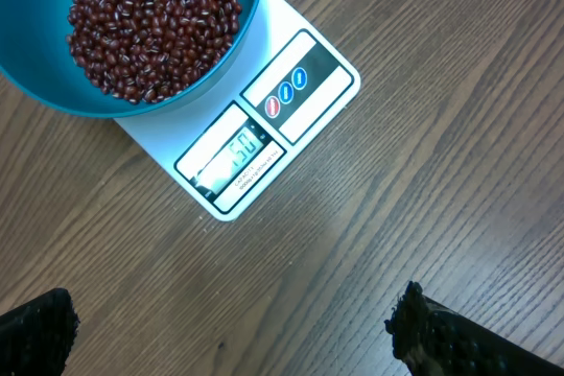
**Question:** What does the display seen at [243, 146] measure across?
A. 4.3 cm
B. 2.0 cm
**Answer:** B.

**Question:** Determine the length of the display seen at [243, 146].
A. 5.5 cm
B. 3.3 cm
C. 1.9 cm
**Answer:** A.

**Question:** What is the Euclidean distance between the teal bowl seen at [23, 27] and the display seen at [243, 146]?
A. 16.4 cm
B. 27.2 cm
**Answer:** A.

